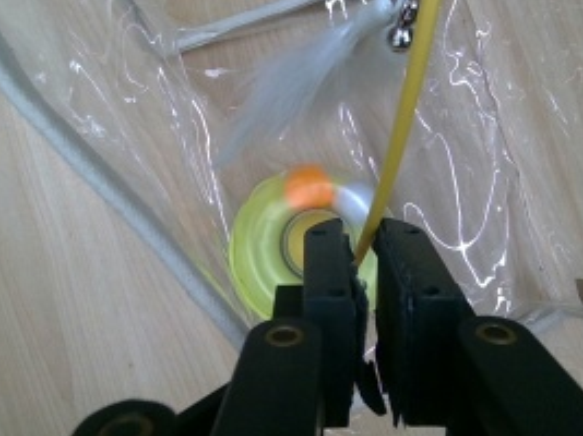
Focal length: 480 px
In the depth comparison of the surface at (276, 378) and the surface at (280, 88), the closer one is the surface at (276, 378).
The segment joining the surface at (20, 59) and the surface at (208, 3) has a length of 11.3cm.
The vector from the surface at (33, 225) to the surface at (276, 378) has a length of 26.3cm.
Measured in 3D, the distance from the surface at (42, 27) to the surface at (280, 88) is 14.2cm.
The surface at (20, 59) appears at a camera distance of 28.5cm.
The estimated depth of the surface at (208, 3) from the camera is 29.2cm.
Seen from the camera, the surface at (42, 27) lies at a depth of 28.6cm.
